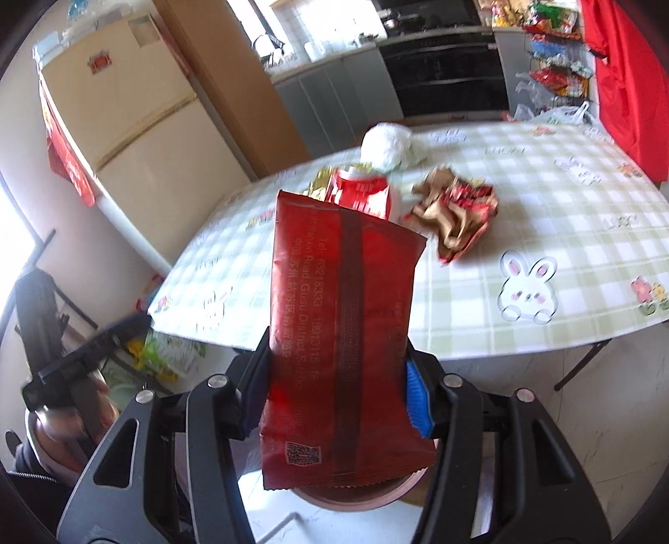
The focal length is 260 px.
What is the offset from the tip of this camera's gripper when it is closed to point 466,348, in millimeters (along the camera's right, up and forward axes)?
(127, -41, 89)

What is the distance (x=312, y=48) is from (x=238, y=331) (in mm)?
2672

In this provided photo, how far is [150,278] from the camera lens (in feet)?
3.82

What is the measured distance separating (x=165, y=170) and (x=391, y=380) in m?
0.88

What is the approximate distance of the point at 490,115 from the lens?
1477mm

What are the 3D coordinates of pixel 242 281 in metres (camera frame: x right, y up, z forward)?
(-0.165, -0.024, 0.439)

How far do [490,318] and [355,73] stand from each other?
84.21 inches

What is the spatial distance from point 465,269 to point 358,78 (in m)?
2.07

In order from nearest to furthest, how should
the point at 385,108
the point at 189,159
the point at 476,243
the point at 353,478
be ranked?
1. the point at 353,478
2. the point at 476,243
3. the point at 189,159
4. the point at 385,108

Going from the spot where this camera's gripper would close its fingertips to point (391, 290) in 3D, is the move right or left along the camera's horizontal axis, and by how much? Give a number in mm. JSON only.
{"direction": "right", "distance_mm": 21}

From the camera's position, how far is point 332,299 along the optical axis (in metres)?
0.10

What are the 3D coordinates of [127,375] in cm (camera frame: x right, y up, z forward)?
(-95.6, -49.6, 82.3)

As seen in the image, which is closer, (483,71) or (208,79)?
(208,79)

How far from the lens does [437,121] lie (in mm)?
1736

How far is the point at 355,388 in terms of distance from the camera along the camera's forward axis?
0.305 ft

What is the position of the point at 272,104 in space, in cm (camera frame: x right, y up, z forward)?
(-27.1, 71.8, 94.0)

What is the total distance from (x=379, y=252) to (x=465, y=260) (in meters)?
0.23

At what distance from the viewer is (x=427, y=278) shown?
0.959 ft

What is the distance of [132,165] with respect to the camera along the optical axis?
554 millimetres

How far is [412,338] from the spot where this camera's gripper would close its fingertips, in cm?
14.9

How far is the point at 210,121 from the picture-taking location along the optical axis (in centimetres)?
75.9

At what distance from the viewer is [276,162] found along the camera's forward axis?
1010mm

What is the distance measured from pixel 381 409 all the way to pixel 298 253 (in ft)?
0.23

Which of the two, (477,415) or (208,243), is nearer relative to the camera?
(477,415)

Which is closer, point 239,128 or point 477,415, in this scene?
point 477,415

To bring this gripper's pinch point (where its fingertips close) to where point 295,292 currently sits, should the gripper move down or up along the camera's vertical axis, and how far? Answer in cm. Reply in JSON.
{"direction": "up", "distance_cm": 2.7}

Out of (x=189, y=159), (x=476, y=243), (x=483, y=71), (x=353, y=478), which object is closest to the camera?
(x=353, y=478)
